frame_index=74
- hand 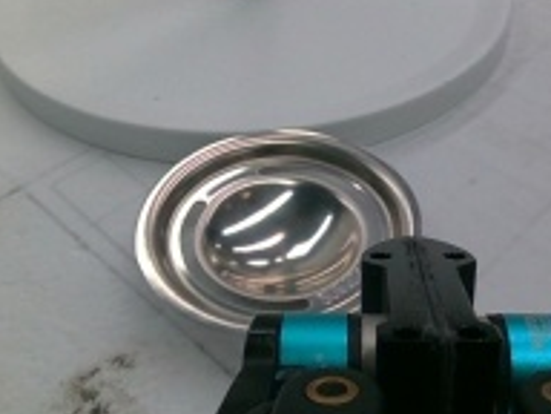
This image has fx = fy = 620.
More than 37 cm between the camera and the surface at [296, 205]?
No
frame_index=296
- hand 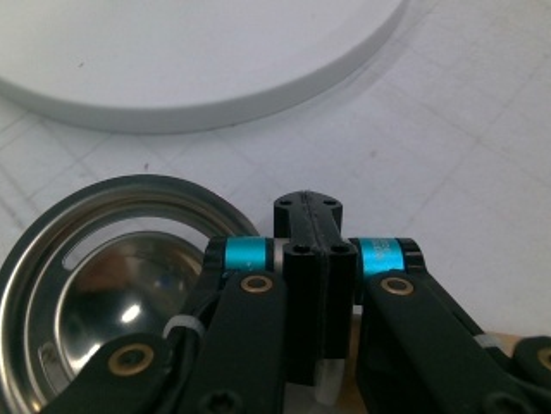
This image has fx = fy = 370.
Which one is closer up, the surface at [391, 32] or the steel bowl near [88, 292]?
The steel bowl near [88, 292]
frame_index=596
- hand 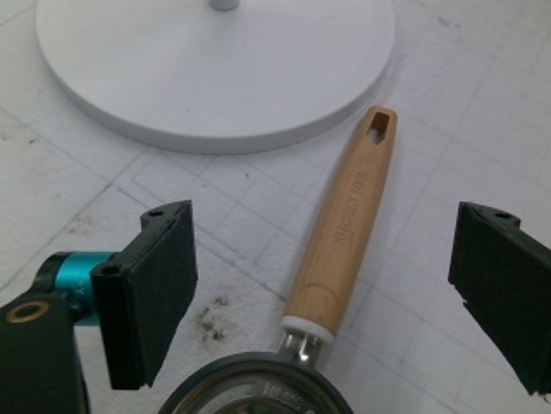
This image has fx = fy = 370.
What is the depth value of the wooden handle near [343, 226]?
Roughly 14.9 cm
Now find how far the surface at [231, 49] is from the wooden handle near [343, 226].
Roughly 12.0 cm
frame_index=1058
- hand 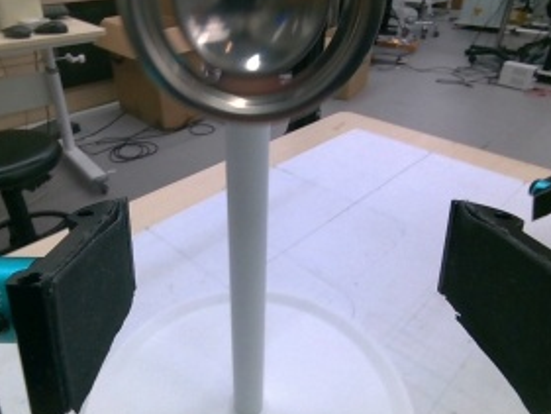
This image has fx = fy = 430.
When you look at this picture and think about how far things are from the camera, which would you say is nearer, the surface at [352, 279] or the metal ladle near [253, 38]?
The metal ladle near [253, 38]
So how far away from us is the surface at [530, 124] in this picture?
Roughly 256.6 cm
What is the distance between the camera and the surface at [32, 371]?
Roughly 6.6 cm
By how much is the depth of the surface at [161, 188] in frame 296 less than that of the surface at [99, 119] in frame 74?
10.6 cm
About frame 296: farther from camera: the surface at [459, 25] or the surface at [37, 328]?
The surface at [459, 25]
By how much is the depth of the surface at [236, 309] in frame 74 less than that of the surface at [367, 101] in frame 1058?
272.9 cm
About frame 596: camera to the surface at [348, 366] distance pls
Roughly 14.2 cm
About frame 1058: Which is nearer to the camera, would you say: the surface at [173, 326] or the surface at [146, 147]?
The surface at [173, 326]
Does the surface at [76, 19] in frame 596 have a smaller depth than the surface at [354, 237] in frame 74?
No
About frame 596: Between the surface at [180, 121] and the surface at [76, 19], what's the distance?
Roughly 9.4 cm
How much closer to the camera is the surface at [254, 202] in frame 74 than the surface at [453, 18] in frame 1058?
504.9 cm
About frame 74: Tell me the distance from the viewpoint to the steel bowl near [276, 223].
Roughly 17.1 cm
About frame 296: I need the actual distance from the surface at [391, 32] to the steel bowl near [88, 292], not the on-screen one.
Roughly 14.0 cm
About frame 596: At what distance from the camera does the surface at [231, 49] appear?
Roughly 20.4 cm
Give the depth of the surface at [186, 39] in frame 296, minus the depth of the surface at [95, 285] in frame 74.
-3.9 cm
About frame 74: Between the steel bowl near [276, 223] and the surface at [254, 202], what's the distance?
Roughly 1.0 cm
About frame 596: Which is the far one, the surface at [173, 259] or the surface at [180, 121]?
The surface at [180, 121]
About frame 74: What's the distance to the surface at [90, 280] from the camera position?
Roughly 17.1 cm
